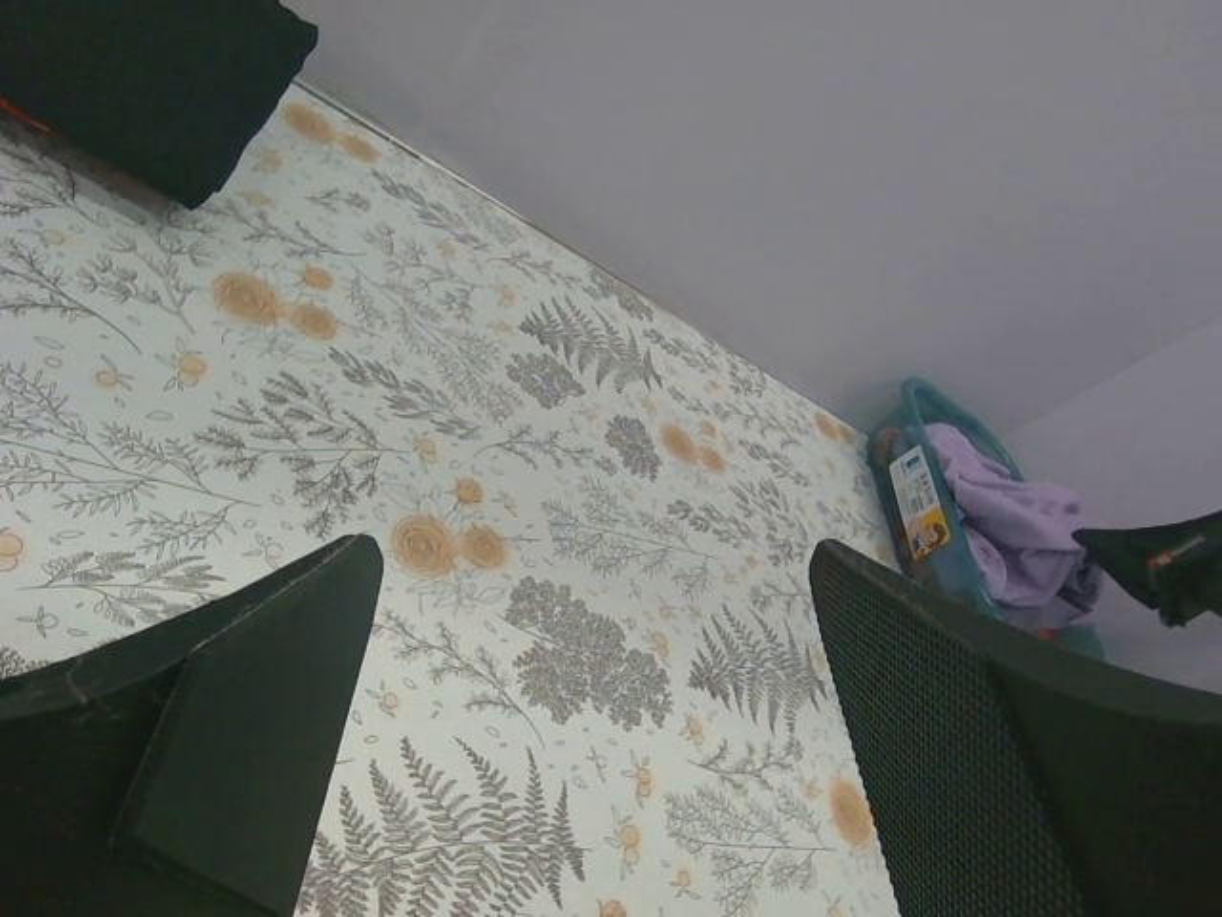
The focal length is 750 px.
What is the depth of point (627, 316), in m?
0.71
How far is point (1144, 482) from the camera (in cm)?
84.6
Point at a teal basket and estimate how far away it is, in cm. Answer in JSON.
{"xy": [948, 568], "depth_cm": 73.5}
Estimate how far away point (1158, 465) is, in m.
0.84
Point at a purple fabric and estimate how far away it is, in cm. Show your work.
Position in the image: (1020, 524)
Edge pixels: (964, 533), (1074, 493)
Size in the image = sqrt((1074 - 964)^2 + (533 - 493)^2) = 117 px
True size ≈ 12.0 cm
Distance = focal length * true size / size in the image = 750 * 12.0 / 117 = 76.9 cm
